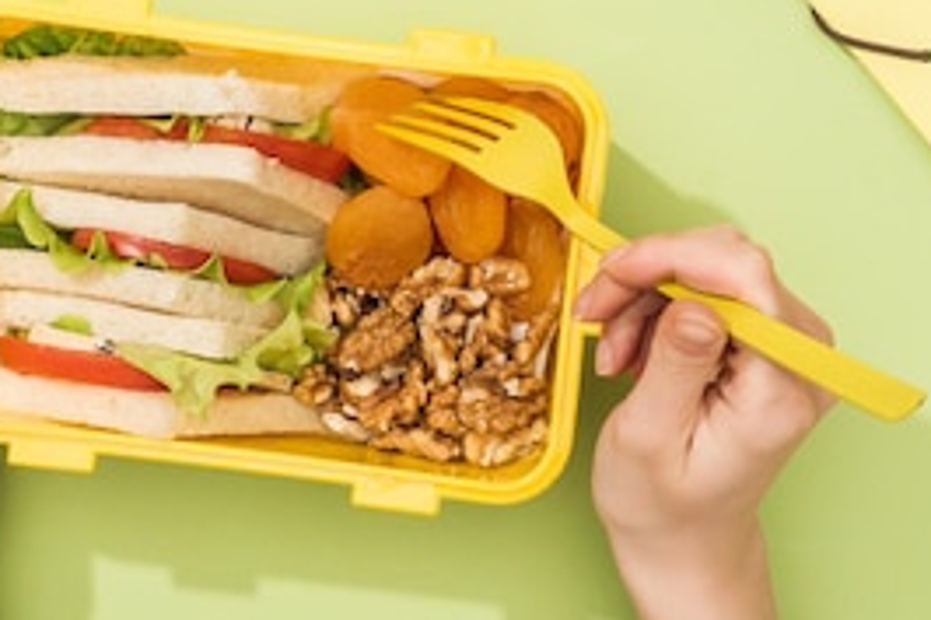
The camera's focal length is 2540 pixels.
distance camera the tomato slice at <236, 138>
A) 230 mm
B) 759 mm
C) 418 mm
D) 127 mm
B) 759 mm
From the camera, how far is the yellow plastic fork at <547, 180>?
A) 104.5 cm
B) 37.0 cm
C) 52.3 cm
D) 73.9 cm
D) 73.9 cm
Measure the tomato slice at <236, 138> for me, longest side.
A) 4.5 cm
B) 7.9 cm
B) 7.9 cm
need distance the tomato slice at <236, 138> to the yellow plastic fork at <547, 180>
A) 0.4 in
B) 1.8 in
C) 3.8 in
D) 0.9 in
C) 3.8 in
